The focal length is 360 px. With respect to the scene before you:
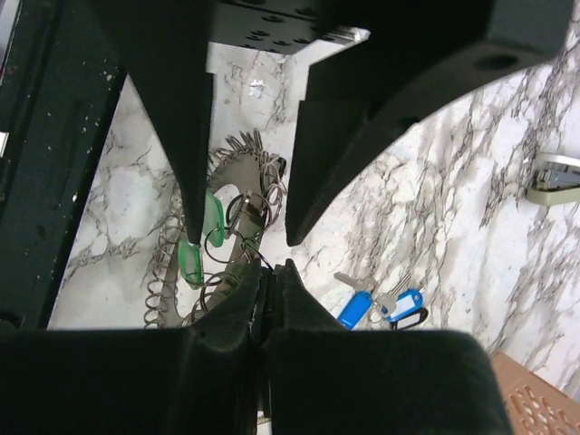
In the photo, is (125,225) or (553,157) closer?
(125,225)

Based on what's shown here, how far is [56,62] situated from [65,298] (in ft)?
0.549

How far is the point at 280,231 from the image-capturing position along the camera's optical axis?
1.028 ft

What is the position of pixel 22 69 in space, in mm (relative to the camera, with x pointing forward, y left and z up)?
(223, 172, 96)

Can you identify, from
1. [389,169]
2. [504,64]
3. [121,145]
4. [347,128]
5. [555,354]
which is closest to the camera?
[504,64]

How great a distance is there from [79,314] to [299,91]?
247 millimetres

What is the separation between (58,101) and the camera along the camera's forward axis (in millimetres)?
235

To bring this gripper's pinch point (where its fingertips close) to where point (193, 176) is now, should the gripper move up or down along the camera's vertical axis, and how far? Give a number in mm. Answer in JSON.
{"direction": "up", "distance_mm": 33}

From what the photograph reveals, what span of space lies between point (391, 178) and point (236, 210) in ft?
0.698

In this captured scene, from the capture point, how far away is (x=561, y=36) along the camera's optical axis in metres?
0.065

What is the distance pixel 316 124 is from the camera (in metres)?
0.134

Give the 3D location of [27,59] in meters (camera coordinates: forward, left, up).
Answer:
(0.223, 0.169, 0.102)

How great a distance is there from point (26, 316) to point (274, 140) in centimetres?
23.0

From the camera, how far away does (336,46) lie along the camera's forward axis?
0.288 m

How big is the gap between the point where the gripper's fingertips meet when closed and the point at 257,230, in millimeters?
23

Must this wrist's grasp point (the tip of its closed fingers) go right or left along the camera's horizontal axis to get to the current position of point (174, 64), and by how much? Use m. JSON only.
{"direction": "left", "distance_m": 0.019}

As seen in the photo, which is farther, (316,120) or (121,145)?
(121,145)

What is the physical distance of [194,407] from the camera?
4.3cm

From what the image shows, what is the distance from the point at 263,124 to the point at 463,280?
292 mm

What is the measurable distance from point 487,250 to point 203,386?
433 mm

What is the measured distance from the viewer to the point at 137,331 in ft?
0.109

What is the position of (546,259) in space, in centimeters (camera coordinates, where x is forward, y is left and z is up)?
(45.1, -32.6, -5.1)

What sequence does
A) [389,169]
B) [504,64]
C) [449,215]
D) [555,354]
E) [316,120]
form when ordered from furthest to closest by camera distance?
[555,354], [449,215], [389,169], [316,120], [504,64]

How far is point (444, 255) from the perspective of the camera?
15.25 inches

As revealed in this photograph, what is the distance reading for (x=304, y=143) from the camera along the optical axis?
146mm

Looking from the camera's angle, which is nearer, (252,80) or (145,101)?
(145,101)

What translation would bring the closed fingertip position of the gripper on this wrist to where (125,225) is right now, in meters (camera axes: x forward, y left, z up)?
(0.119, 0.121, 0.016)
